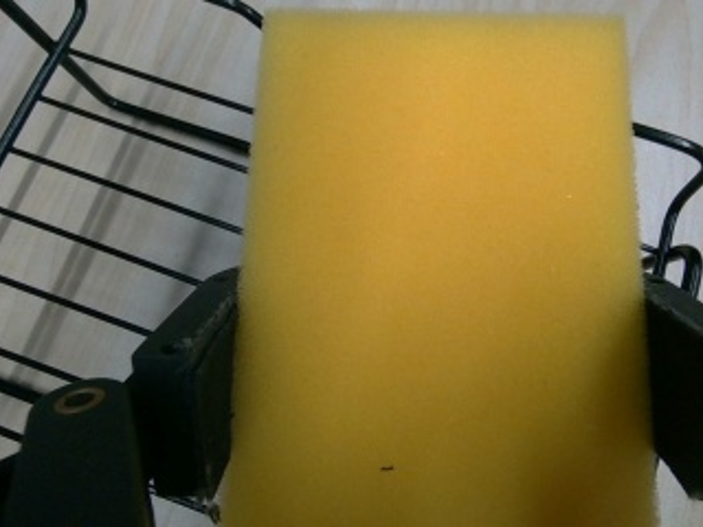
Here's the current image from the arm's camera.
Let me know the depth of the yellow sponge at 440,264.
7.8 centimetres.
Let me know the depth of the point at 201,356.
7.0 centimetres.
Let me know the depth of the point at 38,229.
17.4 centimetres.
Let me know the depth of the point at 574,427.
7.4 centimetres.
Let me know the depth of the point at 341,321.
7.8 centimetres.
